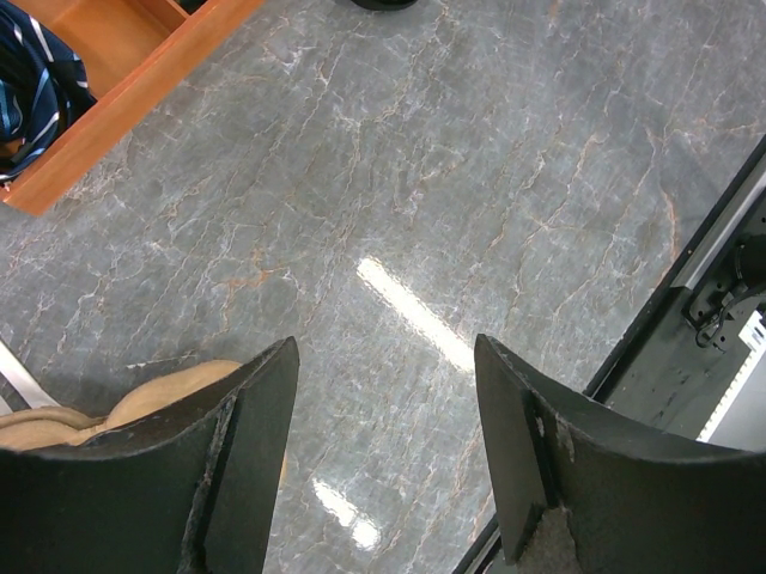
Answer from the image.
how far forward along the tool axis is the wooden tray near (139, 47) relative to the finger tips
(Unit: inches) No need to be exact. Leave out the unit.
11

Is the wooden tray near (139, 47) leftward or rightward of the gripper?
left

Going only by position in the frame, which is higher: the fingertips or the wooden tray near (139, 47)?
the wooden tray near (139, 47)

